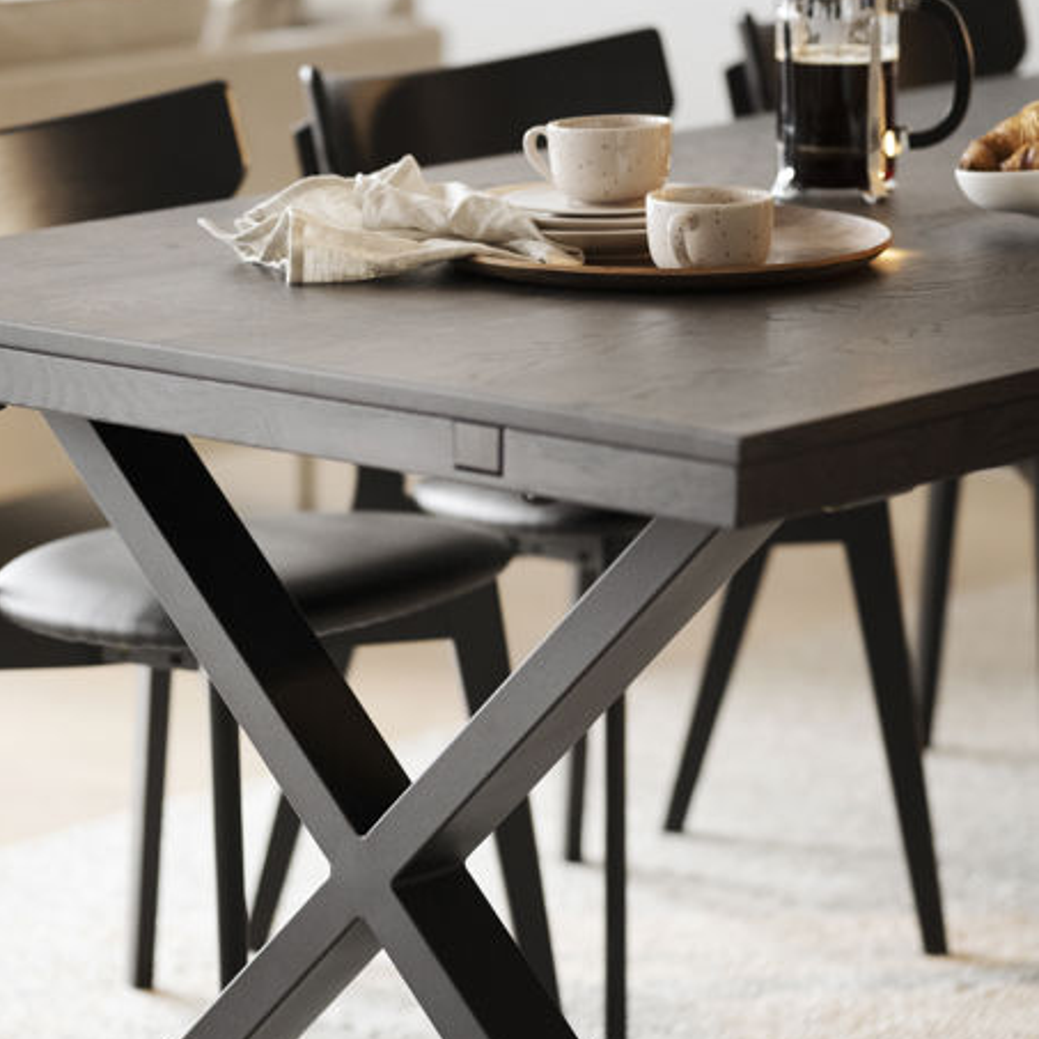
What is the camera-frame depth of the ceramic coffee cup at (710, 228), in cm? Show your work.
Opposite edges: (645, 227), (774, 227)
Actual size parallel to the image plane ~ 9.3 cm
Size in the image = 774 - 645 = 129 px
Focal length ~ 5180 px
Depth = focal length * actual size / size in the image = 5180 * 9.3 / 129 = 373.4 cm
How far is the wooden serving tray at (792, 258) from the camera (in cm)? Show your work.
Opposite edges: (485, 282), (892, 233)
Actual size parallel to the image plane ~ 30.6 cm
Size in the image = sqrt((892 - 485)**2 + (282 - 233)**2) = 410 px
Depth = focal length * actual size / size in the image = 5180 * 30.6 / 410 = 386.6 cm
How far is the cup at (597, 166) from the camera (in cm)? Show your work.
Opposite edges: (523, 151), (672, 145)
Actual size parallel to the image plane ~ 11.1 cm
Size in the image = sqrt((672 - 523)**2 + (151 - 145)**2) = 149 px
Depth = focal length * actual size / size in the image = 5180 * 11.1 / 149 = 385.9 cm
